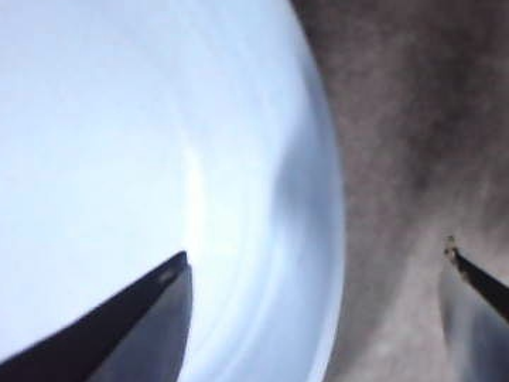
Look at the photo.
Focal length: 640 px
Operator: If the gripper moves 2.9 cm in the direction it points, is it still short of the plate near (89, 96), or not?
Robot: yes
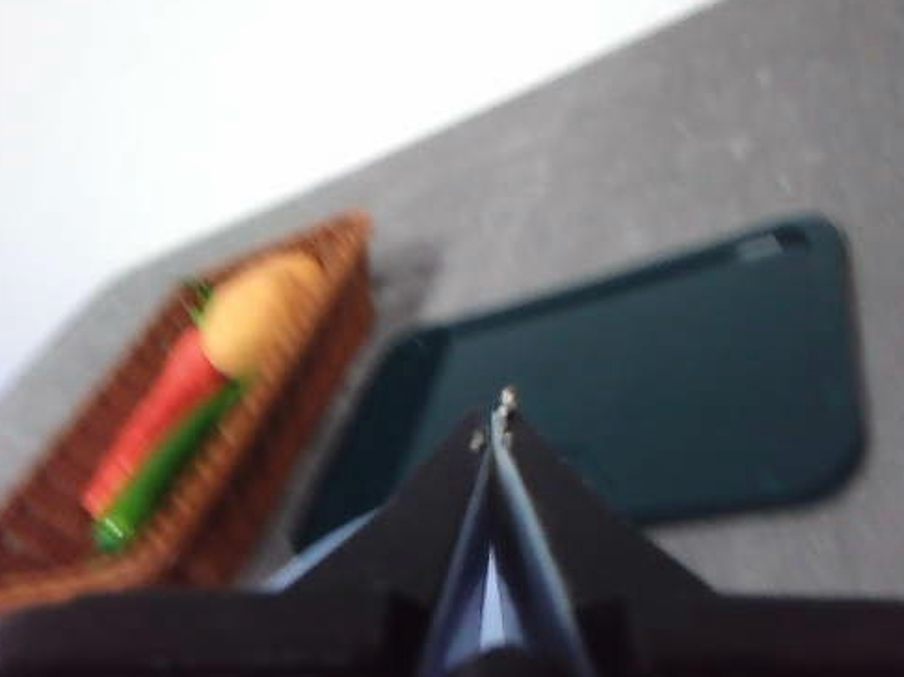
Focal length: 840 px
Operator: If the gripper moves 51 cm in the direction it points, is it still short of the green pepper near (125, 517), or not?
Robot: no
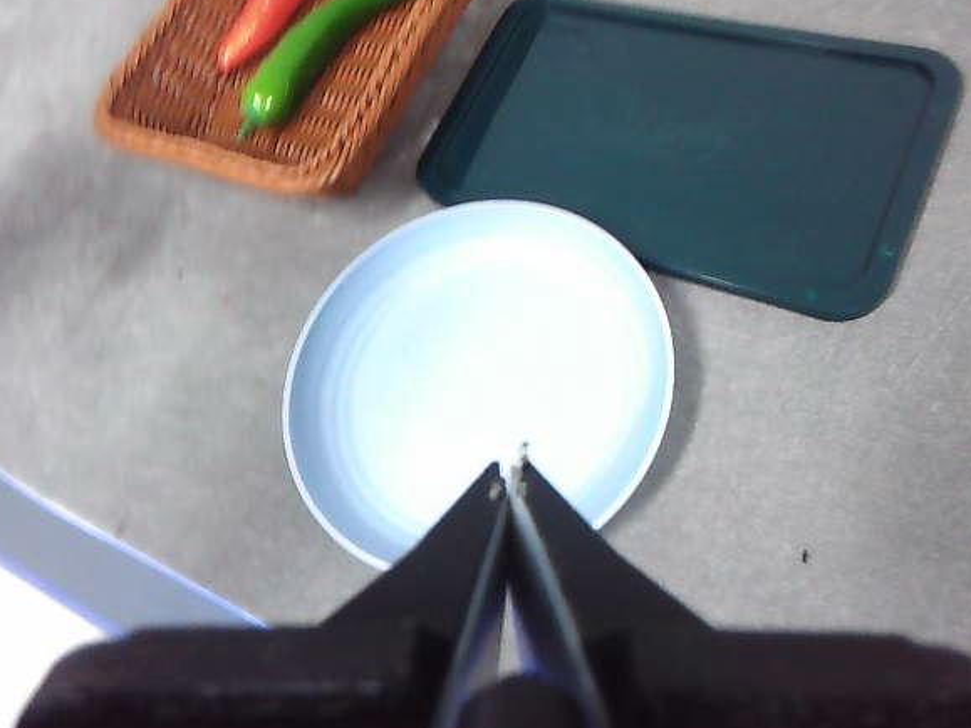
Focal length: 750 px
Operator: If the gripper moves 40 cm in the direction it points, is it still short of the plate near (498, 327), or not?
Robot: no
